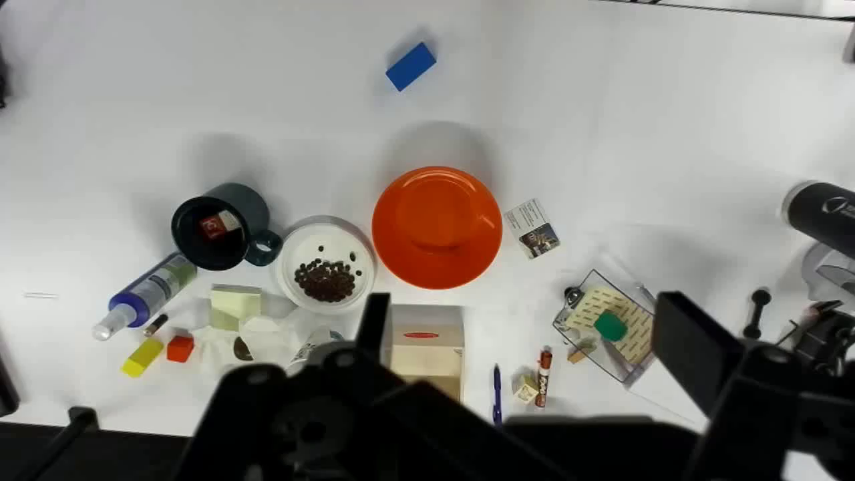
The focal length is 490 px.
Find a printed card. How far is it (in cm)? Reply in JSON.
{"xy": [533, 228], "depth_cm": 69.6}
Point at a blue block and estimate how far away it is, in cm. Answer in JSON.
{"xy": [411, 66], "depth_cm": 59.0}
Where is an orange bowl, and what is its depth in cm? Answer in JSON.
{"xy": [438, 227], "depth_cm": 70.1}
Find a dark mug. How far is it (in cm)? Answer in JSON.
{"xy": [250, 208], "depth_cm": 65.6}
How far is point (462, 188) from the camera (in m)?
0.671
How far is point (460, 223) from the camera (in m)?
0.697
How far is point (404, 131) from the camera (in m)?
0.651
